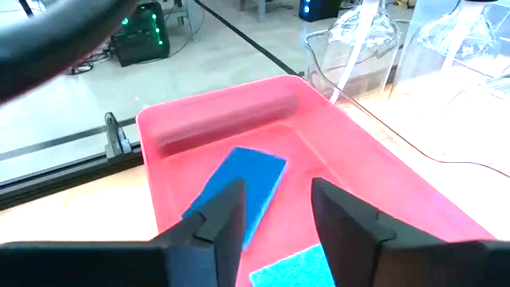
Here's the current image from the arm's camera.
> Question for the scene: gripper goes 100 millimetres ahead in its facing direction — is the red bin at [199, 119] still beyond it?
Yes.
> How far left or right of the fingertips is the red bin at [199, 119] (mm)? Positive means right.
-78
